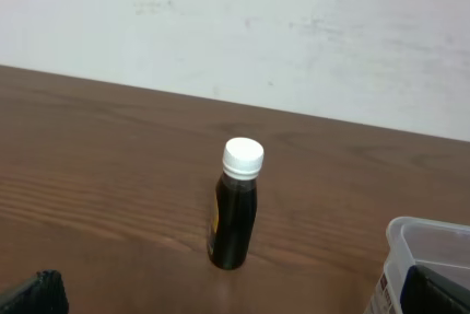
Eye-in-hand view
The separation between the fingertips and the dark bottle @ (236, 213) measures 0.182 m.
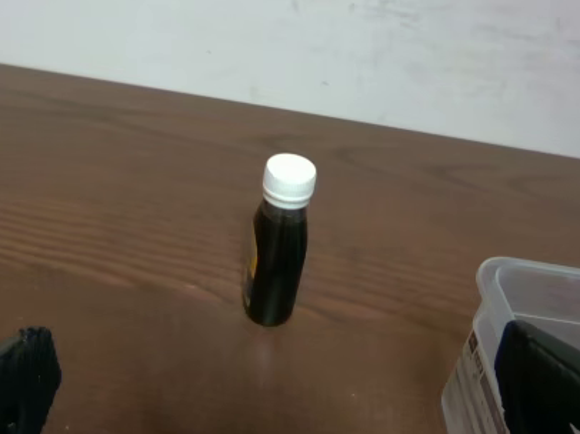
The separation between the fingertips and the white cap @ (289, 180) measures 0.168 m.
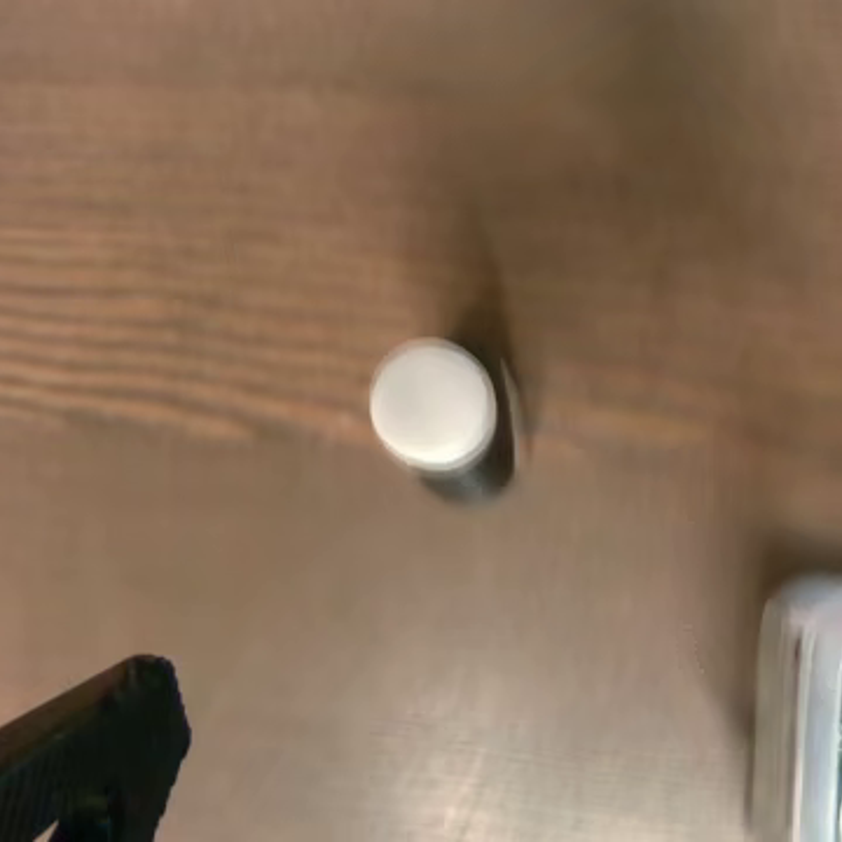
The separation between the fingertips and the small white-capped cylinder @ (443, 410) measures 0.096 m.
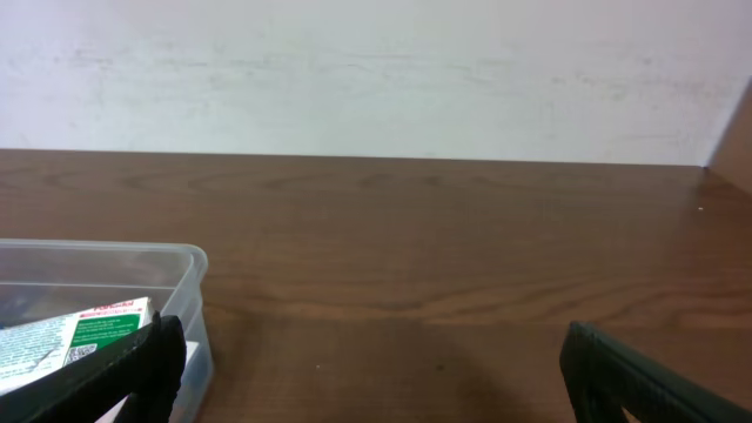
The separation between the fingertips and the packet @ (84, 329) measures 0.221 m.
